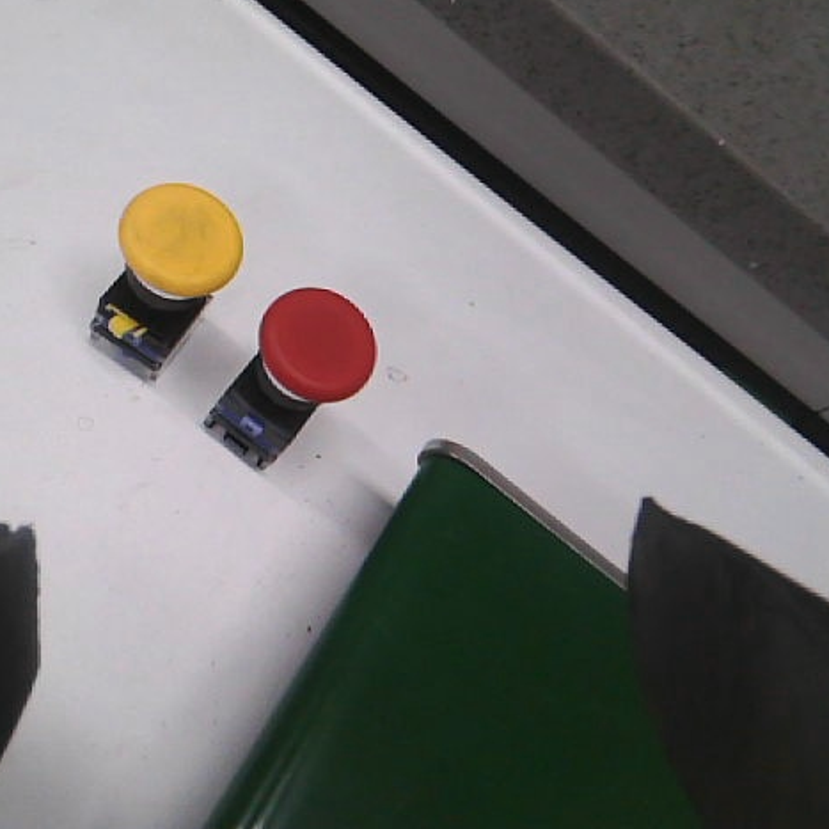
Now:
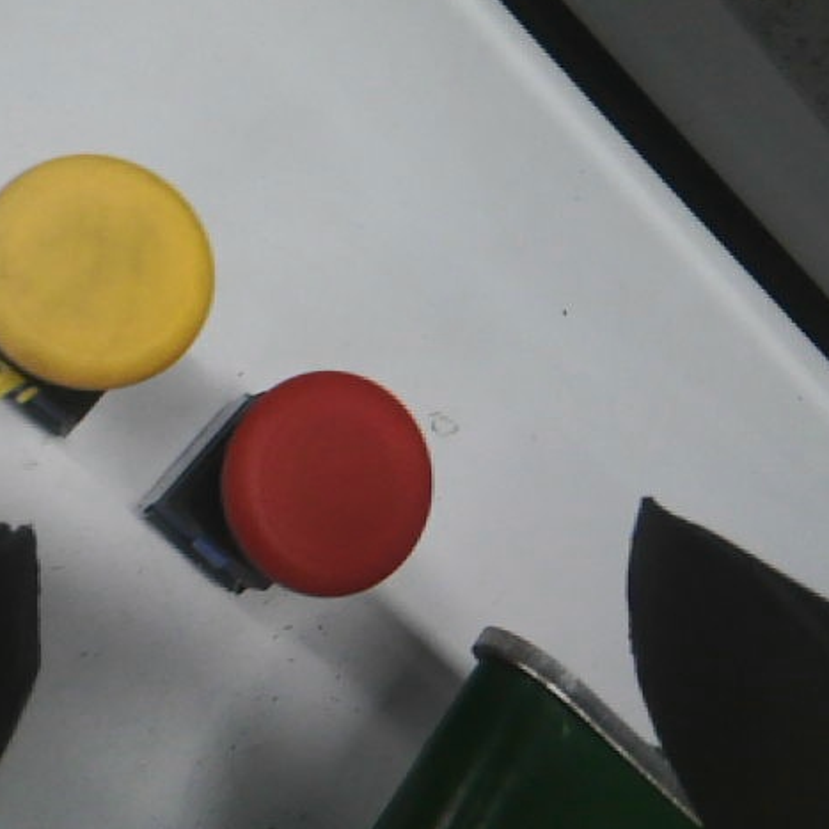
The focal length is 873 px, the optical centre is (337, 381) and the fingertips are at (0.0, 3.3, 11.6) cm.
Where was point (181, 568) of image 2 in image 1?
[233, 460]
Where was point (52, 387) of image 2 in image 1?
[159, 312]
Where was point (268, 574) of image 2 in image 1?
[287, 390]
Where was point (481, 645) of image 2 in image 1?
[425, 451]
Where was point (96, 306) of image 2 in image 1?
[185, 252]
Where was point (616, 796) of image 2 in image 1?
[517, 530]
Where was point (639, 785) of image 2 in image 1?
[532, 525]
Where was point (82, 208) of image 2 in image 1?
[172, 206]
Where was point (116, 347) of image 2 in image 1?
[196, 272]
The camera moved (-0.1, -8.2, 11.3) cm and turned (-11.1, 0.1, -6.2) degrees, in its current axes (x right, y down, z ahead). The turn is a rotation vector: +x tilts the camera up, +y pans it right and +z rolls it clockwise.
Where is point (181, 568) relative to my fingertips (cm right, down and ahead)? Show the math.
In image 1: (233, 460)
Lens distortion: small
Without the rotation = (233, 460) rotated by (11.1, -0.1, 6.2) degrees = (232, 279)
Disparity in y = 279 - 568 = -289 px
Pixels from centre = 279 - 381 = -102 px
Depth = (focal length * move down - pixels from centre * move ahead) / disparity = (873 * (-8.2) - (-102) * 11.3) / (-289) = (-7158.6 - (-1152.6)) / (-289) = -6006 / (-289) = 20.8 cm
Right of the camera = (x - centre x) * depth / focal length = (181 - 337) * 20.8 / 873 = -3.7 cm
Down from the camera = (y - centre y) * depth / focal length = (568 - 381) * 20.8 / 873 = 4.5 cm
Offset = (right, down, depth) - fingertips = (-3.7, 4.5, 20.8) - (0.0, 3.3, 11.6) = (-3.7, 1.2, 9.2) cm
If I closed now, would that point be between the fingertips? no
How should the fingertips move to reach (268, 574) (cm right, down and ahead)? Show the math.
In image 1: (287, 390)
Lens distortion: small
Without the rotation = (287, 390) rotated by (11.1, -0.1, 6.2) degrees = (293, 214)
Disparity in y = 214 - 574 = -360 px
Pixels from centre = 214 - 381 = -167 px
Depth = (focal length * move down - pixels from centre * move ahead) / disparity = (873 * (-8.2) - (-167) * 11.3) / (-360) = (-7158.6 - (-1887.1)) / (-360) = -5271.5 / (-360) = 14.6 cm
Right of the camera = (x - centre x) * depth / focal length = (268 - 337) * 14.6 / 873 = -1.2 cm
Down from the camera = (y - centre y) * depth / focal length = (574 - 381) * 14.6 / 873 = 3.2 cm
Offset = (right, down, depth) - fingertips = (-1.2, 3.2, 14.6) - (0.0, 3.3, 11.6) = (-1.2, -0.1, 3.0) cm
If I closed now, would that point be between the fingertips? no
